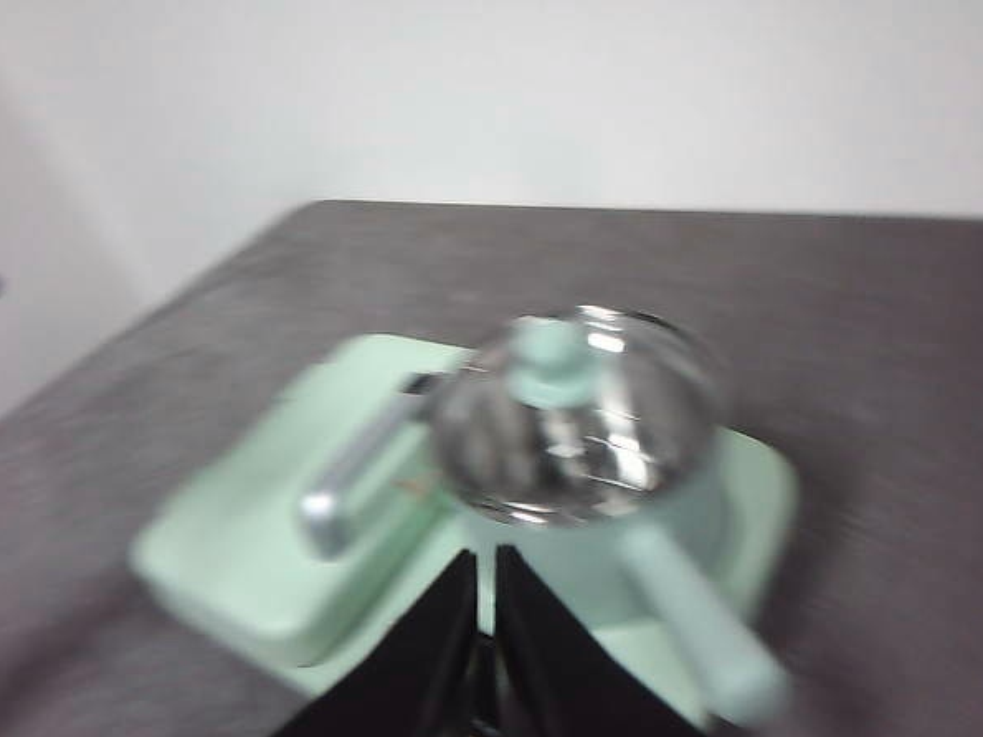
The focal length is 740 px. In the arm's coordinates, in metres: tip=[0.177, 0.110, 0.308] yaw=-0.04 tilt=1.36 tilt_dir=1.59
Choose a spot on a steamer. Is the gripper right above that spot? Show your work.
Steamer: pixel (579, 437)
Where the gripper would land: below the picture
Error right in the picture ≈ 0.009 m
Error up in the picture ≈ 0.236 m
Picture right, in the arm's axes = (cos(yaw), sin(yaw)) = (cos(-0.04), sin(-0.04)) = (0.999, -0.040)
Picture up, in the arm's axes = (-sin(yaw), cos(yaw)) = (0.040, 0.999)
Move = error right × picture right + error up × picture up = 0.009 × (0.999, -0.040) + 0.236 × (0.040, 0.999) = (0.018, 0.235) m
Target = tip + move = (0.177, 0.110) + (0.018, 0.235) = (0.195, 0.345) m
Distance to move = √(0.018² + 0.235²) = 0.236 m
Lined up (within 0.02 m)? 0.236 ≥ 0.02, so no
